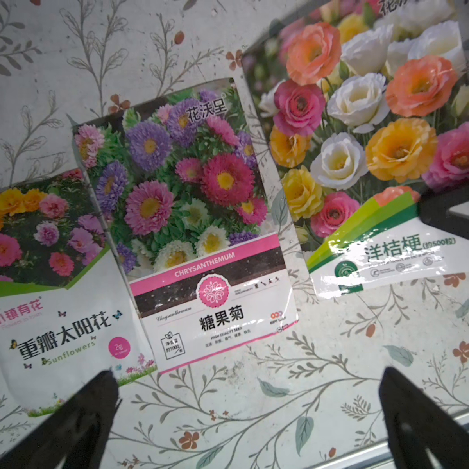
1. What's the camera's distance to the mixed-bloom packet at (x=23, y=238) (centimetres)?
17.7 centimetres
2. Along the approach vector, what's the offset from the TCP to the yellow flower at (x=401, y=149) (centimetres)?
9.8 centimetres
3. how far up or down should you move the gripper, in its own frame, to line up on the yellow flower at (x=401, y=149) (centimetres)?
6.0 centimetres up
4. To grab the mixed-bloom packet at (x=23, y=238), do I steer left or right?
left
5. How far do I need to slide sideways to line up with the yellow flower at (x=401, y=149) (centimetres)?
9.4 centimetres to the right
